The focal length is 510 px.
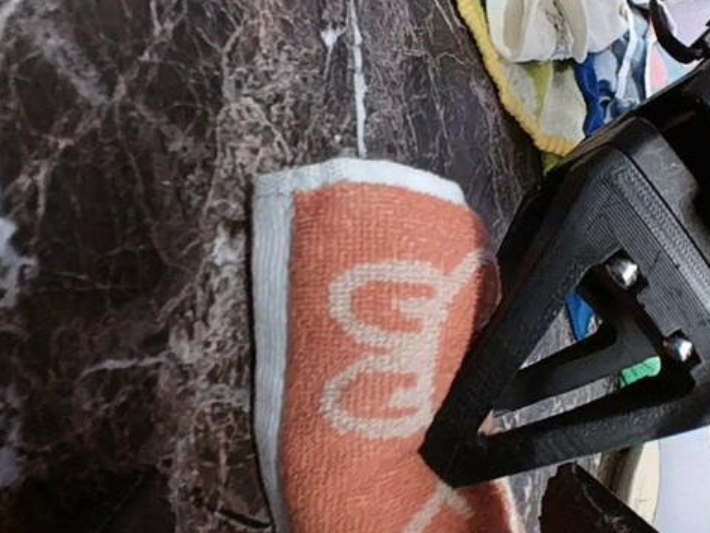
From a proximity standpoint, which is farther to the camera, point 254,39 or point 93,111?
point 254,39

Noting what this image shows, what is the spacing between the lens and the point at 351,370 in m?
0.102

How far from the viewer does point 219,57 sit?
121 millimetres

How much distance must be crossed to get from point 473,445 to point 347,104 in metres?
0.109

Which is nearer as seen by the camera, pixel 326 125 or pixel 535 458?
pixel 535 458

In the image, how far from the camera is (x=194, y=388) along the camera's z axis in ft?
0.362

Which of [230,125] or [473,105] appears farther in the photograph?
[473,105]

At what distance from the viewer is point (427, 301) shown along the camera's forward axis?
10.4cm

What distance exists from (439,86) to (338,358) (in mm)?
145

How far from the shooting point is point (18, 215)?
0.082 meters

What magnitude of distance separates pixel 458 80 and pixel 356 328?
16.0 centimetres

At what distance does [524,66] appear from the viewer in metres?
0.276

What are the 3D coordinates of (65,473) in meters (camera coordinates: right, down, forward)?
(-0.057, 0.041, 0.085)

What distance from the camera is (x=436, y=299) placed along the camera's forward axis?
0.104m

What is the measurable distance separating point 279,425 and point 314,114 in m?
0.088

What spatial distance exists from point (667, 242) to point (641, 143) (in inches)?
0.75

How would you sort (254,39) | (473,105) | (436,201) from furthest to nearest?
(473,105), (254,39), (436,201)

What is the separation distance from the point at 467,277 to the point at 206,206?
2.43 inches

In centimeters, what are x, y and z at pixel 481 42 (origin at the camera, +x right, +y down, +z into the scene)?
(6.4, -11.2, 23.6)

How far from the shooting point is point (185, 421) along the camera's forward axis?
0.353 ft

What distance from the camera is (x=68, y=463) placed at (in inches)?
3.37

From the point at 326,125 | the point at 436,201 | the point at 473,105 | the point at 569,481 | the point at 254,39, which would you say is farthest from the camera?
the point at 473,105

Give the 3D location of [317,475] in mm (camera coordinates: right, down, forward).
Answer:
(-8, 43, 101)
